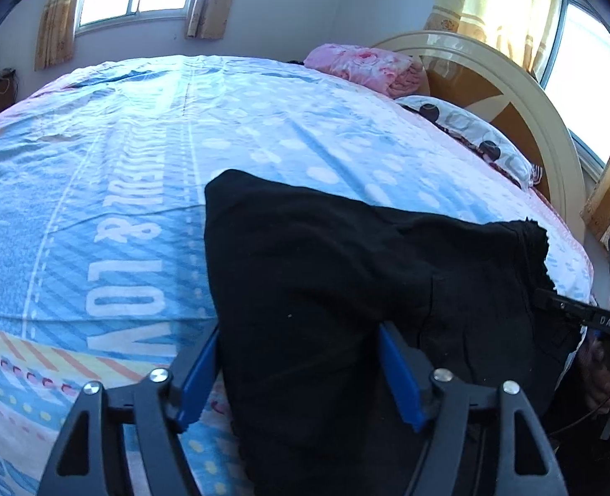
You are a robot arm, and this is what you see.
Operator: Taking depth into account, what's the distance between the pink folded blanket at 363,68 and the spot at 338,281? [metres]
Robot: Close to 1.250 metres.
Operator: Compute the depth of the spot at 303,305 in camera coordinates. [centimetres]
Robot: Looks like 10.2 centimetres.
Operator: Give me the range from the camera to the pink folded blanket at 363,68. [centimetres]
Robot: Maybe 96.7 centimetres.
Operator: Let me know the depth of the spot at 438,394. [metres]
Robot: About 0.062 metres.
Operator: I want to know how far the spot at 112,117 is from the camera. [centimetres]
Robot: The depth is 24.9 centimetres.
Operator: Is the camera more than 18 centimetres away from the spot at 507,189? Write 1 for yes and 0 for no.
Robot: 1
